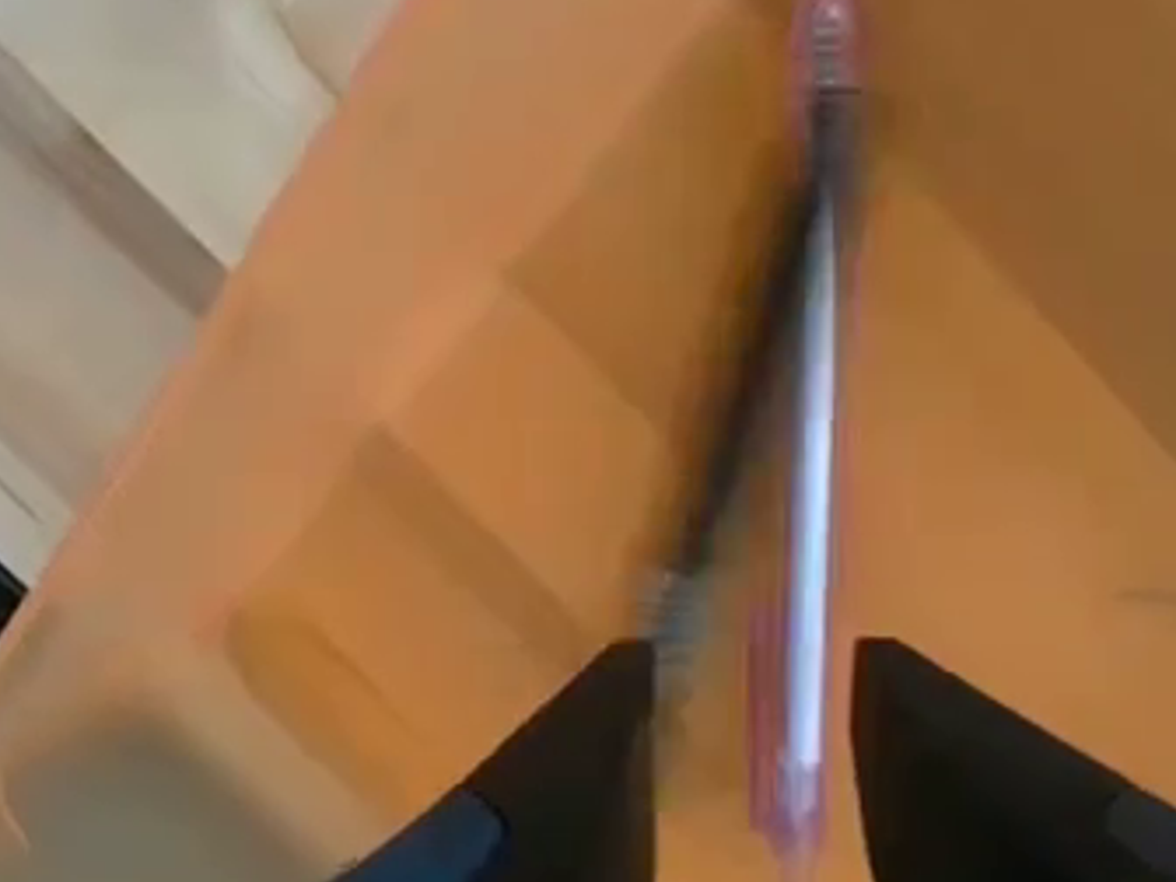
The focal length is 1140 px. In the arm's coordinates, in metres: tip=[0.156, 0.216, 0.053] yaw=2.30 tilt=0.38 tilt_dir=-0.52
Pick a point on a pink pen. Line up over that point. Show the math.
Pink pen: pixel (810, 386)
Spot straight below the gripper: (890, 437)
Gap right in the picture: about -0.012 m
Gap up in the picture: about 0.006 m
Picture right, in the arm's axes = (cos(yaw), sin(yaw)) = (cos(2.30), sin(2.30)) = (-0.666, 0.746)
Picture up, in the arm's axes = (-sin(yaw), cos(yaw)) = (-0.746, -0.666)
Move = gap right * picture right + gap up * picture up = -0.012 * (-0.666, 0.746) + 0.006 * (-0.746, -0.666) = (0.004, -0.013) m
New position = tip + move = (0.156, 0.216) + (0.004, -0.013) = (0.160, 0.203) m
Distance to move = sqrt(0.004^2 + (-0.013)^2) = 0.014 m
Already lined up (within 0.02 m)? 0.014 < 0.02, so yes
